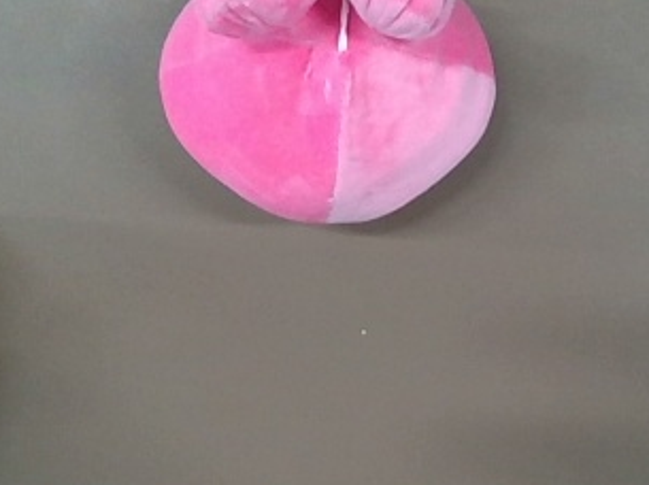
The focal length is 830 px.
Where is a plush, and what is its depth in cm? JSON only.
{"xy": [328, 81], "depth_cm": 39.1}
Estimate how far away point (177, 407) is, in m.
0.584
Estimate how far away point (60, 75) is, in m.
0.535
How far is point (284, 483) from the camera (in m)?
0.595
